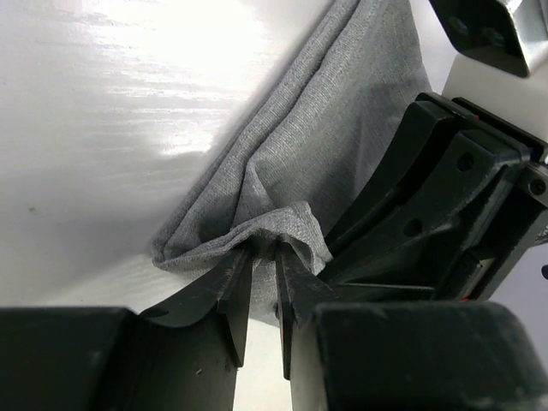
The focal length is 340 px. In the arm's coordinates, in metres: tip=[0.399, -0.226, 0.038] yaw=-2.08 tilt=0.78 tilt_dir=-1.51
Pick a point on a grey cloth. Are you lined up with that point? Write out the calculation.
Grey cloth: pixel (286, 177)
Going straight down, the gripper lands at: (259, 244)
Offset right in the image: about 0.034 m
Offset up in the image: about 0.015 m
Image right, in the arm's axes = (cos(yaw), sin(yaw)) = (cos(-2.08), sin(-2.08)) = (-0.487, -0.873)
Image up, in the arm's axes = (-sin(yaw), cos(yaw)) = (0.873, -0.487)
Move = offset right * image right + offset up * image up = 0.034 * (-0.487, -0.873) + 0.015 * (0.873, -0.487) = (-0.003, -0.037) m
Goal = tip + move = (0.399, -0.226) + (-0.003, -0.037) = (0.396, -0.263) m
Distance to move = sqrt((-0.003)^2 + (-0.037)^2) = 0.037 m
Lined up (within 0.02 m)? 0.037 >= 0.02, so no
